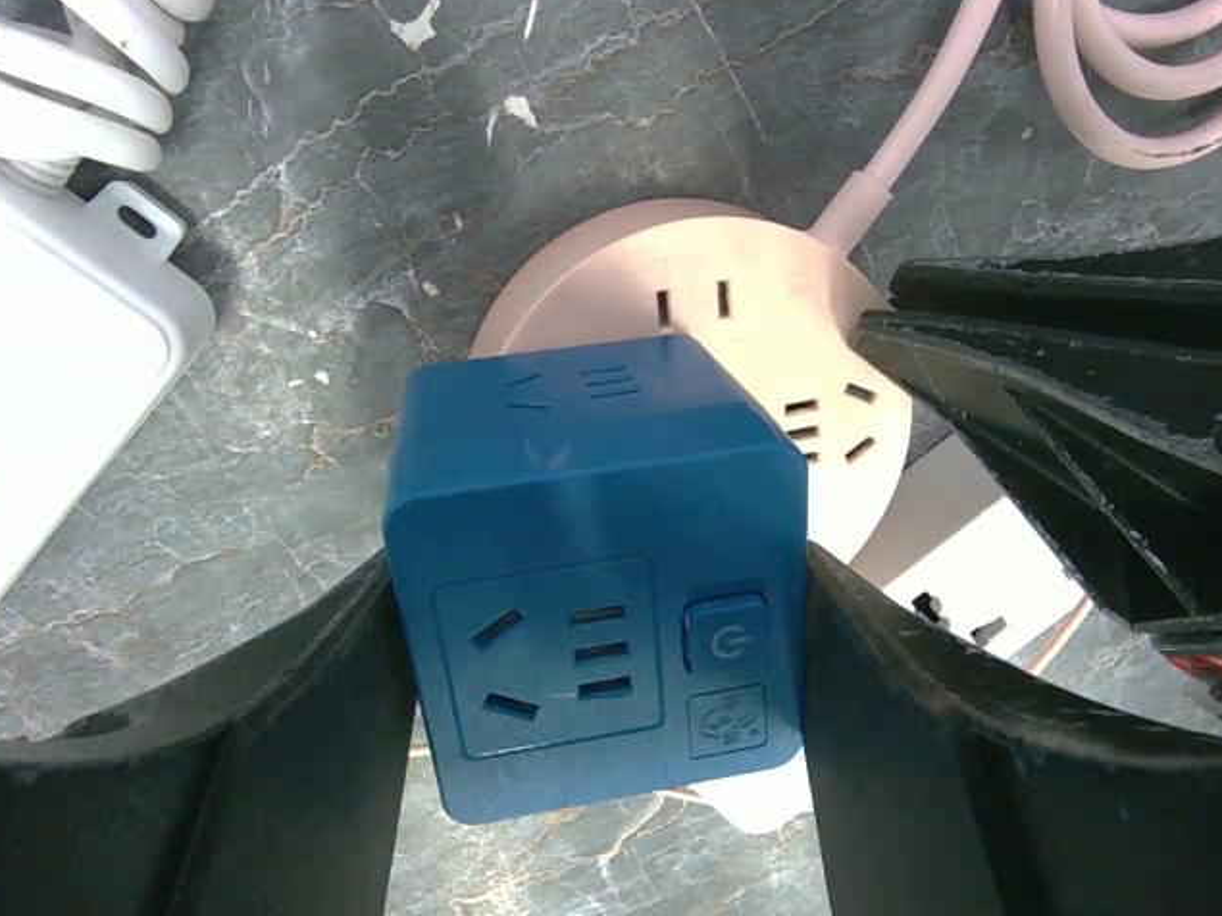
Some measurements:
Operator: Can I get the width of the blue cube plug at 597,503? Give it in cm.
Robot: 5.7 cm
Operator: What depth would a depth sensor at the camera report for the blue cube plug at 597,503? Give it in cm.
Robot: 11.2 cm
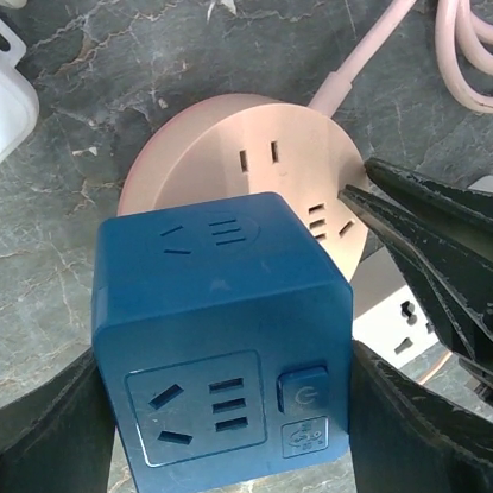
Operator: What depth would a depth sensor at the camera report for the blue cube plug at 222,297? Give it in cm.
Robot: 11.1 cm
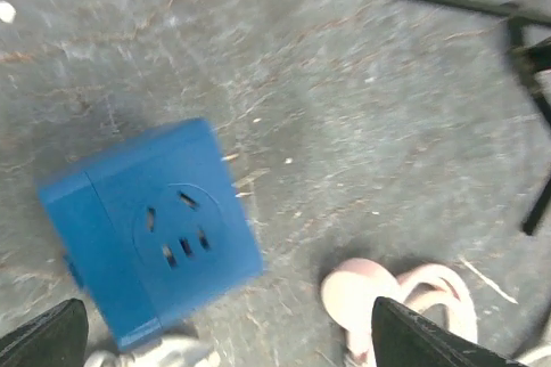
Operator: What depth would a depth sensor at the camera report for the blue cube plug at 144,209? Give it in cm.
Robot: 15.6 cm
